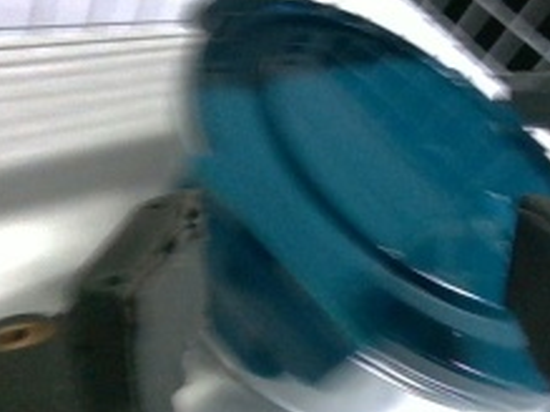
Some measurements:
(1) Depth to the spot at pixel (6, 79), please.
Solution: That's 0.198 m.
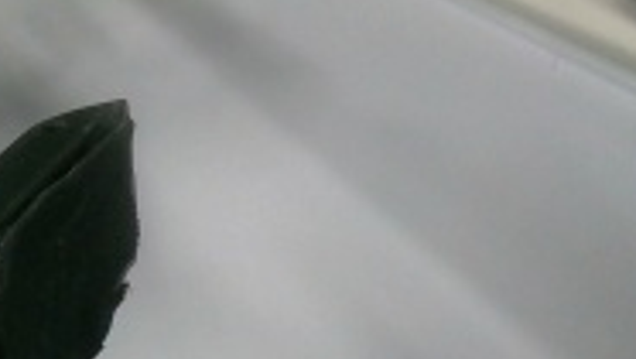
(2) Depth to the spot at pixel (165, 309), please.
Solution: That's 0.235 m.
